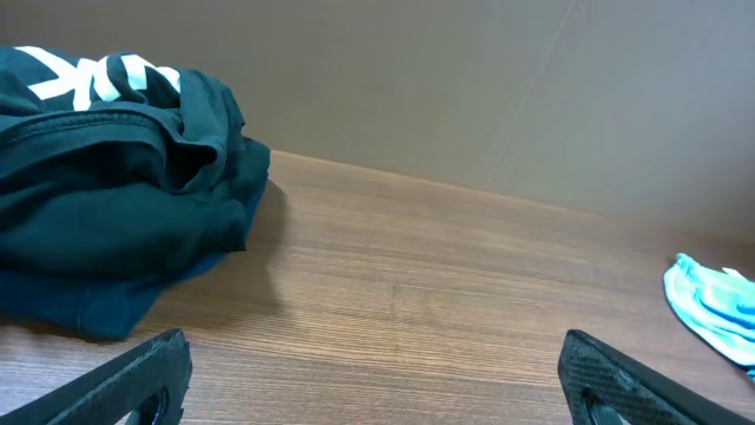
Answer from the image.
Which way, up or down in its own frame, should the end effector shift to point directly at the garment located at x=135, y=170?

Down.

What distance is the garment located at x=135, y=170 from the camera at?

Approximately 278 mm.

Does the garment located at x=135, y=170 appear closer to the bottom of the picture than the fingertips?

No.

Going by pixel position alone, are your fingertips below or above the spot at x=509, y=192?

Below.

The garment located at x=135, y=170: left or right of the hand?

Left.

